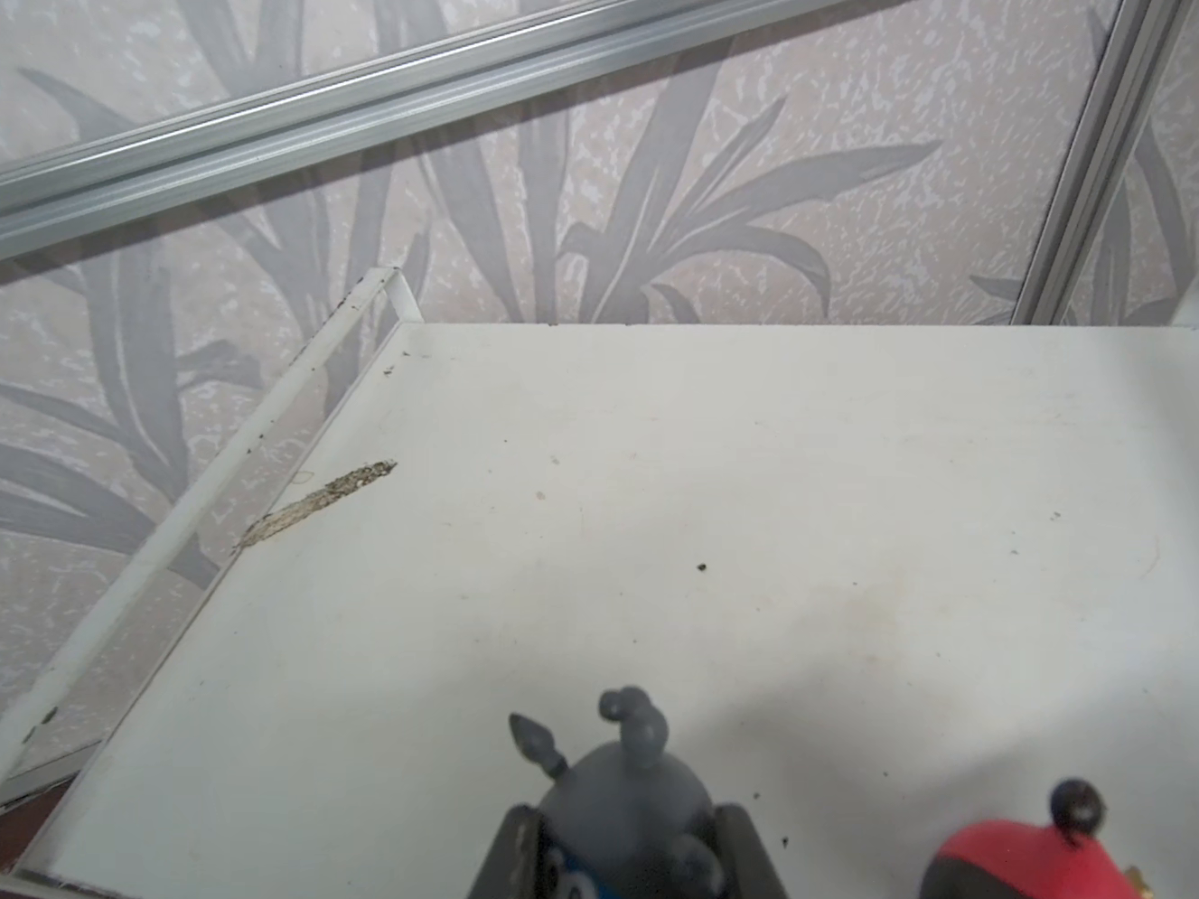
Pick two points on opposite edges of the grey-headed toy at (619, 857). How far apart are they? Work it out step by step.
Physical size ≈ 2.2 cm
Edge pixels: (544, 871), (711, 841)
Apparent size = √((711 − 544)² + (871 − 841)²) = 170 px
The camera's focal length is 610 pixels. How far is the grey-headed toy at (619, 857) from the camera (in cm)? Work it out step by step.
Depth = focal length × physical size ÷ apparent size = 610 × 2.2 ÷ 170 = 7.9 cm
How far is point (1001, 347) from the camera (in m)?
0.20
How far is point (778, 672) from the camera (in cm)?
14.1
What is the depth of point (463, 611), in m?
0.17
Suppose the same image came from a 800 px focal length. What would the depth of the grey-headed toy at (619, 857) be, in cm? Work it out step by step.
Depth = focal length × physical size ÷ apparent size = 800 × 2.2 ÷ 170 = 10.4 cm
